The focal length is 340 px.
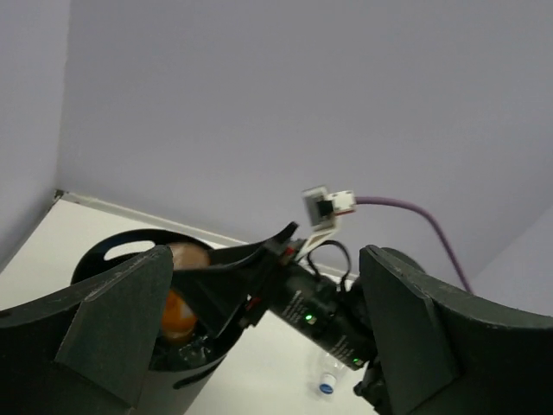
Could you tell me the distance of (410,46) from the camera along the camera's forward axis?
0.653 meters

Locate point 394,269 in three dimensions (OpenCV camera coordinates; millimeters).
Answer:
(37, 18, 109)

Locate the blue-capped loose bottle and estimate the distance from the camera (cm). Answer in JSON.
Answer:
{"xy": [327, 382], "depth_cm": 62.1}

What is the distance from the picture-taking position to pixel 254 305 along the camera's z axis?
313 mm

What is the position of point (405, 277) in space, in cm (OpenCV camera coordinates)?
(3.8, 1.9, 10.0)

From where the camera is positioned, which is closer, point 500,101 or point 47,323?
point 47,323

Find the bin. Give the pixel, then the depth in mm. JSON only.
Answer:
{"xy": [104, 251], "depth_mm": 400}

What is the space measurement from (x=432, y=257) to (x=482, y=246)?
5.94 inches

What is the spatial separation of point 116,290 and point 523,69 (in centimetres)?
87.6

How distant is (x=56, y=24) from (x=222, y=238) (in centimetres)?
55.0

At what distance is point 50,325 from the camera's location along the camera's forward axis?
7.1 centimetres

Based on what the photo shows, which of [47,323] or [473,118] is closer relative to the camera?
[47,323]

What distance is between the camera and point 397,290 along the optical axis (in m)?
0.103

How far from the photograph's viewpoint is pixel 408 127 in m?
0.755

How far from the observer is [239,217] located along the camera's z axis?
0.872 meters

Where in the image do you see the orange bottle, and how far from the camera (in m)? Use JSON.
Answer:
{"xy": [178, 311], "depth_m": 0.399}

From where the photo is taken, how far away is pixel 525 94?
728 mm

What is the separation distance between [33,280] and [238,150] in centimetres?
45.8

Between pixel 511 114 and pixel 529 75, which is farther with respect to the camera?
pixel 511 114

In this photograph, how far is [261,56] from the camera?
2.113 ft
